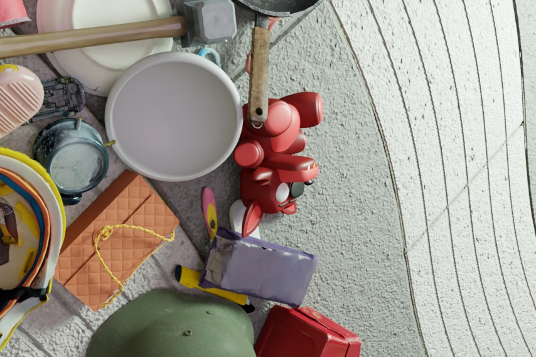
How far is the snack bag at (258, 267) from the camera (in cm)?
89.6
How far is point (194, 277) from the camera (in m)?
0.889
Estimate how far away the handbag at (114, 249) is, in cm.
78.2
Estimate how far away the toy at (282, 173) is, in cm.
84.7
